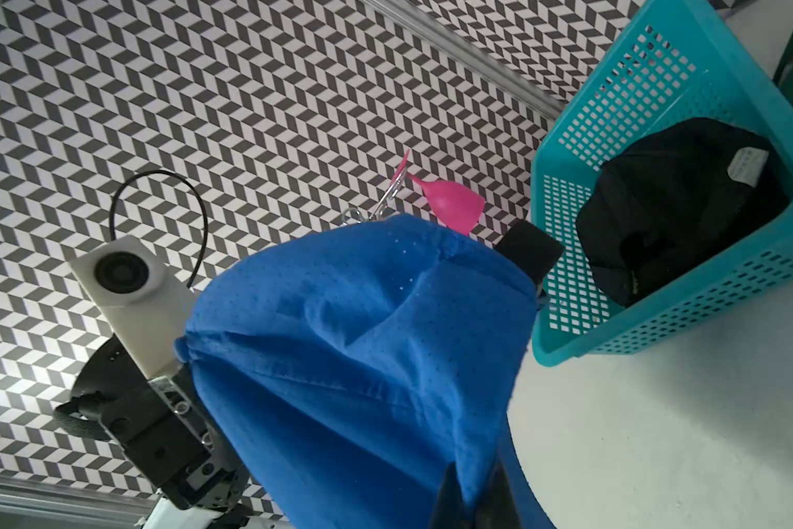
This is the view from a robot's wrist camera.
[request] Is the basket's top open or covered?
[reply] Open
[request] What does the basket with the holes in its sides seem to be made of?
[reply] Plastic
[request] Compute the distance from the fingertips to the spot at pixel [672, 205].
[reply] The fingertips are 34.0 centimeters from the spot at pixel [672, 205].
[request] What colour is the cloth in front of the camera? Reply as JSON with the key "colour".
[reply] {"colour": "blue"}
